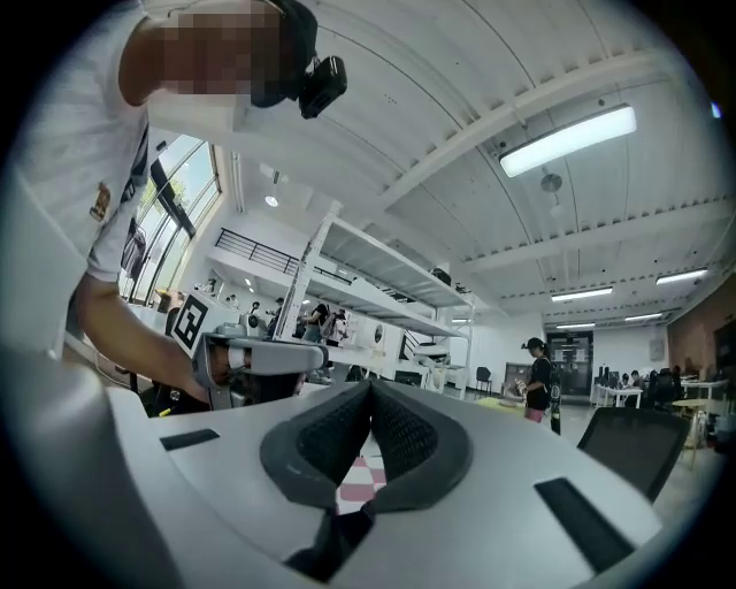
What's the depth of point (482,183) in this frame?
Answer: That's 146.3 cm.
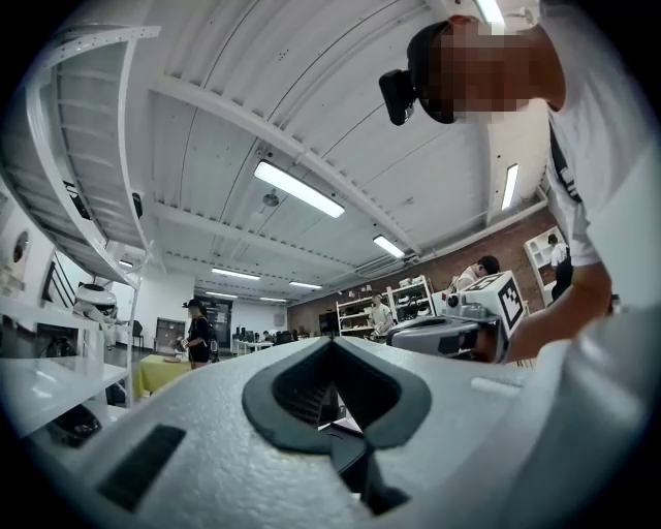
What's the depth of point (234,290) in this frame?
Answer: That's 455.9 cm.
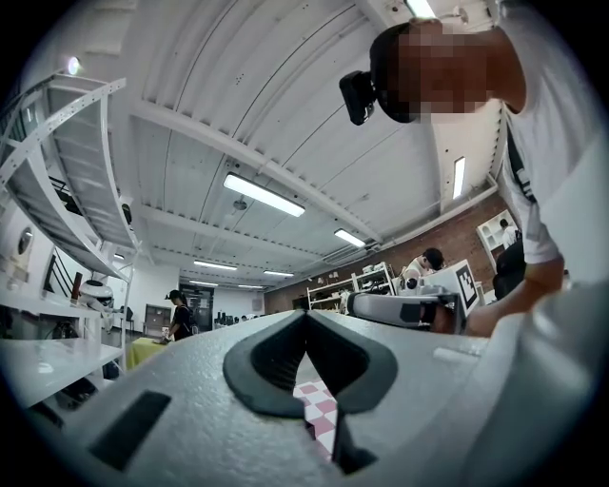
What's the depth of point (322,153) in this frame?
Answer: That's 166.9 cm.
